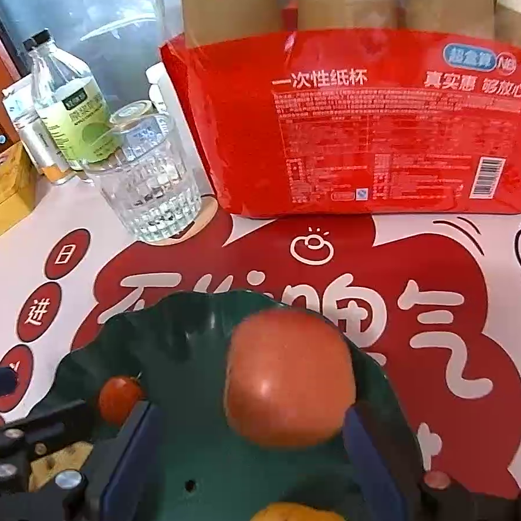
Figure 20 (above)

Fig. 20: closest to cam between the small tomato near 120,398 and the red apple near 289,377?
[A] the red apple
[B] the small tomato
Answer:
A
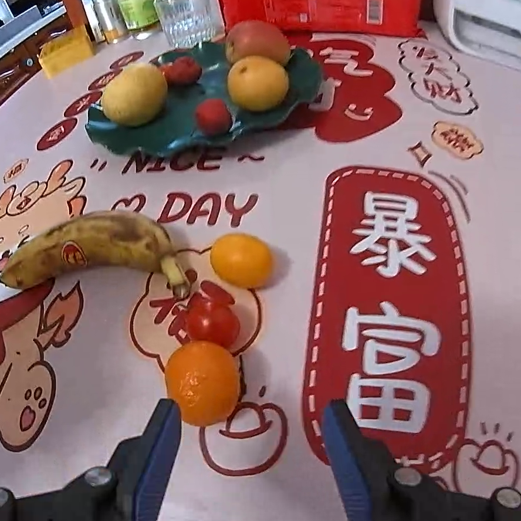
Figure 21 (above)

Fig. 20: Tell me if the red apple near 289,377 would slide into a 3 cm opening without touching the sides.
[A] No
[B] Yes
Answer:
A
